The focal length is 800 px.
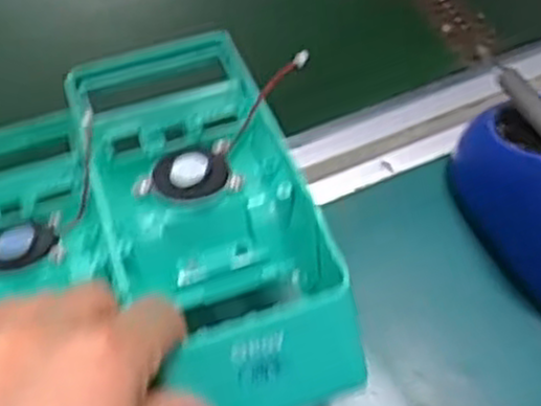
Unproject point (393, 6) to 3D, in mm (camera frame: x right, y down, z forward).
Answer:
(85, -135, 557)

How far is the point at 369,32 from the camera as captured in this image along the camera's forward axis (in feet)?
1.92

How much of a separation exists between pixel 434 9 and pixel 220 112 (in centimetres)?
18.2

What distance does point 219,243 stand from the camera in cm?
34.6

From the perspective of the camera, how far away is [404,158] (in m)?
0.43

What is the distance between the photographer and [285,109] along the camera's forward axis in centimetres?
65.4

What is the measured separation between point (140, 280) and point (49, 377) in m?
0.12

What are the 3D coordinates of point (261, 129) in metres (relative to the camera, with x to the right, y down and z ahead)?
(-0.004, -0.032, 0.351)

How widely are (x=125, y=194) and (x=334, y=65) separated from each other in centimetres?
31.2

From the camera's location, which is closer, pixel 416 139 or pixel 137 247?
pixel 137 247

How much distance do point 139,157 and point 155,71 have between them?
0.165 ft

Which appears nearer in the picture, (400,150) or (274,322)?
(274,322)

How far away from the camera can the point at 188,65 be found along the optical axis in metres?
0.38

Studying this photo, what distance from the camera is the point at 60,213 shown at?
361 mm

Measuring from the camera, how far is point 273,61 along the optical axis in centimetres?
65.4

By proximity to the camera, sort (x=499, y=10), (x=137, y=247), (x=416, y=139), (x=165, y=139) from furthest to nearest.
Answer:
(x=499, y=10)
(x=416, y=139)
(x=165, y=139)
(x=137, y=247)

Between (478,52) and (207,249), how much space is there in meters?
0.22

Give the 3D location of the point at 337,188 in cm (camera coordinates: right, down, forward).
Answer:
(3.6, -0.7, 42.7)

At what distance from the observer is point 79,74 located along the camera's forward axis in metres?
0.38

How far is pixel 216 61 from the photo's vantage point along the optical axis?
0.38 meters

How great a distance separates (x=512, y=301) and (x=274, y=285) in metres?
0.13

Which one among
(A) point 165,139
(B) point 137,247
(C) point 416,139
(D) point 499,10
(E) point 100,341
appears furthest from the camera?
(D) point 499,10

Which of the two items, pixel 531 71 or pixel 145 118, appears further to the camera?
pixel 531 71
